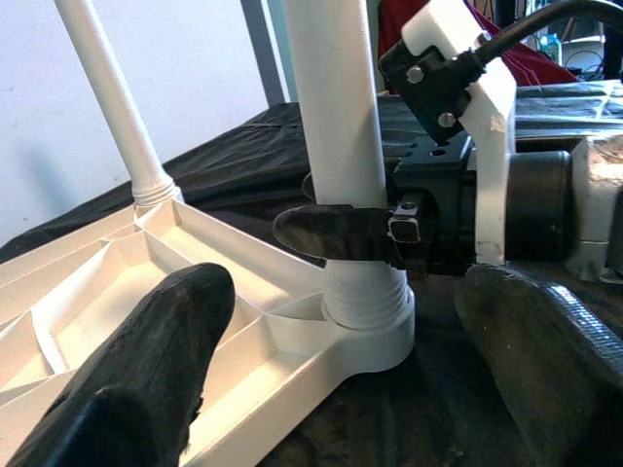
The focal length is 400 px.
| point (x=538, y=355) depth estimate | 7.3 centimeters |
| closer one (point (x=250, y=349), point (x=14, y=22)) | point (x=250, y=349) |
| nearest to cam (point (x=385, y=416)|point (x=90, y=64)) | point (x=385, y=416) |
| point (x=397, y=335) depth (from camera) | 19.6 centimeters |
